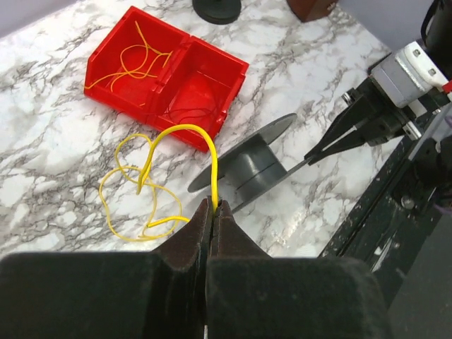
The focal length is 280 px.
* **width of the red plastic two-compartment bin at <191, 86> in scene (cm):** 24.0
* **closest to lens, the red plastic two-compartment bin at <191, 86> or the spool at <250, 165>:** spool
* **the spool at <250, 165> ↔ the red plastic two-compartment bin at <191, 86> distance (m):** 0.266
